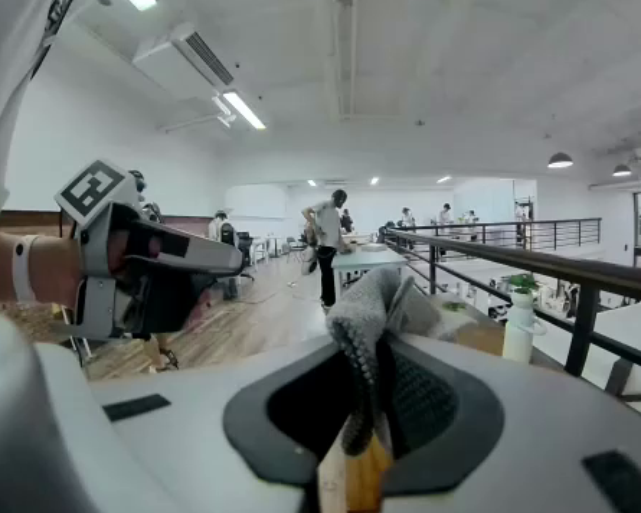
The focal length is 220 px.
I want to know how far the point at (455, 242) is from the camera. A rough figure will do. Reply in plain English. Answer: The distance from the camera to the point at (455, 242) is 1.2 m.
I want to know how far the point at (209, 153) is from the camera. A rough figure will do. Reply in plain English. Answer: The distance from the camera to the point at (209, 153) is 4.2 m.
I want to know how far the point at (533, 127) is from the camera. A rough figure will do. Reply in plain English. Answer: The distance from the camera to the point at (533, 127) is 2.8 m.
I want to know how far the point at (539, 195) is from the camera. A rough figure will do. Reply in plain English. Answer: The distance from the camera to the point at (539, 195) is 3.5 m.
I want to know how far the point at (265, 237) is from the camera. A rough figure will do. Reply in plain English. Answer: The distance from the camera to the point at (265, 237) is 5.5 m.
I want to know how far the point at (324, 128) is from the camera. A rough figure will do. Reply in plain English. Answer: The distance from the camera to the point at (324, 128) is 4.0 m.
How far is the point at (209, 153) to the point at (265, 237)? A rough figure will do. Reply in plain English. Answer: A string stretched from the point at (209, 153) to the point at (265, 237) would measure 2.3 m.
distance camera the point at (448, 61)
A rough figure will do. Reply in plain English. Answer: The point at (448, 61) lies at roughly 2.0 m from the camera.
